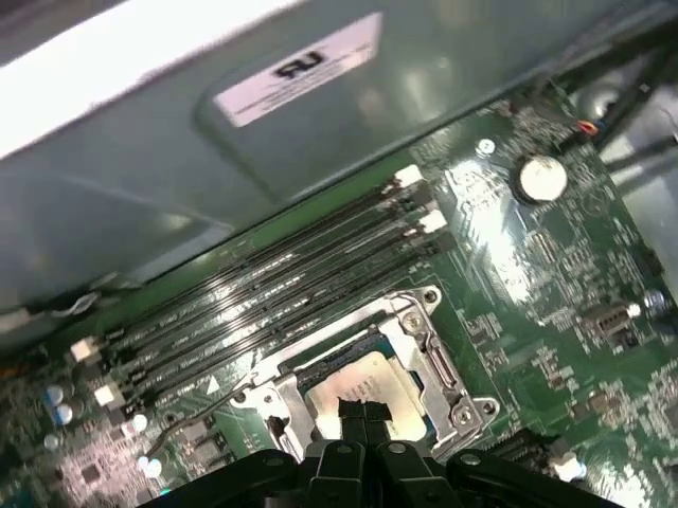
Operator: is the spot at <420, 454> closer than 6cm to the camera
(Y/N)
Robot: N
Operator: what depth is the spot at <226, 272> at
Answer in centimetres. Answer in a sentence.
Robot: Relative to the camera, the spot at <226, 272> sits at a depth of 18.4cm.
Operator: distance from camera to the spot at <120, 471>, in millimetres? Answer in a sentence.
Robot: The range from the camera to the spot at <120, 471> is 186mm.
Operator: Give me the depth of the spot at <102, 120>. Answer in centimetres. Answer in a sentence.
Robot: From the viewpoint of this photo, the spot at <102, 120> is 6.0cm away.
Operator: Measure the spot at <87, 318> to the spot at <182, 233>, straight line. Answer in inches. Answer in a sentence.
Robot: The distance of the spot at <87, 318> from the spot at <182, 233> is about 2.9in.
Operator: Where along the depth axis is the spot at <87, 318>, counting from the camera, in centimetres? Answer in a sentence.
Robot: The spot at <87, 318> sits 18.5cm from the camera.
